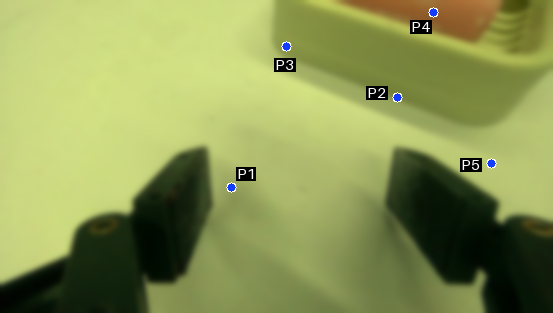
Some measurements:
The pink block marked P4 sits 110 mm from the camera.
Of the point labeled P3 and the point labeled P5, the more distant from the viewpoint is the point labeled P3.
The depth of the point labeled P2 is 133 mm.
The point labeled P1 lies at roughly 115 mm from the camera.
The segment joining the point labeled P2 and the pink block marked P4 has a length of 37 mm.
